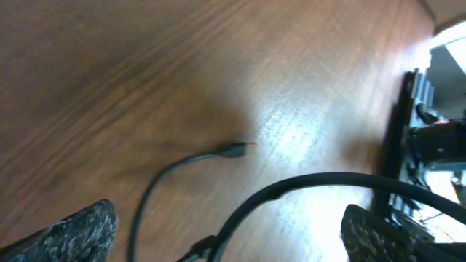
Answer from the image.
Looking at this frame, how far are the fingertips from the small plug near (234, 151)?
=> 6.1 inches
